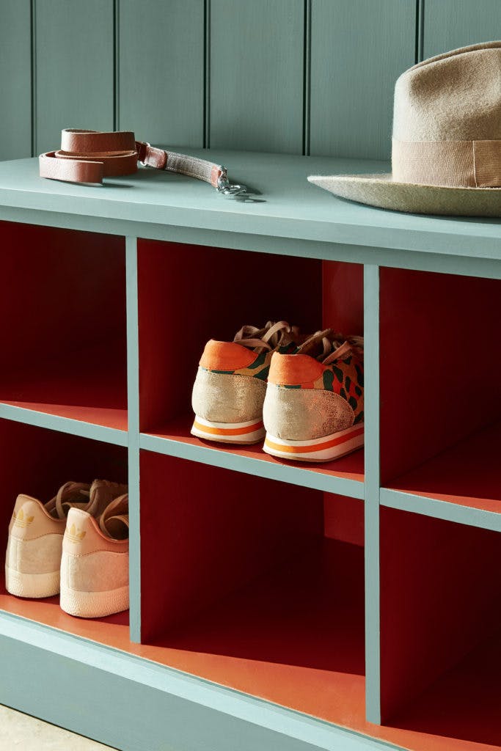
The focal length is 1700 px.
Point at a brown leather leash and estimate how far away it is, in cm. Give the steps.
Position in the image: (124, 160)
Opposite edges: (41, 154), (244, 185)
Apparent size = √((244 − 41)² + (185 − 154)²) = 205 px
Physical size ≈ 21.3 cm
Distance = focal length × physical size ÷ apparent size = 1700 × 21.3 ÷ 205 = 176.6 cm
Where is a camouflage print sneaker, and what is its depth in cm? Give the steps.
Position in the image: (315, 400)
Opposite edges: (298, 458), (337, 334)
Apparent size = √((337 − 298)² + (458 − 334)²) = 130 px
Physical size ≈ 12.1 cm
Distance = focal length × physical size ÷ apparent size = 1700 × 12.1 ÷ 130 = 158.2 cm
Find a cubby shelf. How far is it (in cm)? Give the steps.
Position in the image: (257, 460)
Opposite edges: (139, 436), (362, 482)
Apparent size = √((362 − 139)² + (482 − 436)²) = 228 px
Physical size ≈ 21.3 cm
Distance = focal length × physical size ÷ apparent size = 1700 × 21.3 ÷ 228 = 158.8 cm
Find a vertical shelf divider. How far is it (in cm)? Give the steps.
Position in the image: (371, 486)
Opposite edges: (371, 264), (375, 722)
Apparent size = √((375 − 371)² + (722 − 264)²) = 458 px
Physical size ≈ 40.9 cm
Distance = focal length × physical size ÷ apparent size = 1700 × 40.9 ÷ 458 = 151.8 cm
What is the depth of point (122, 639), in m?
1.742
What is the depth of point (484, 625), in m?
1.749
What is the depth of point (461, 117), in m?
1.493
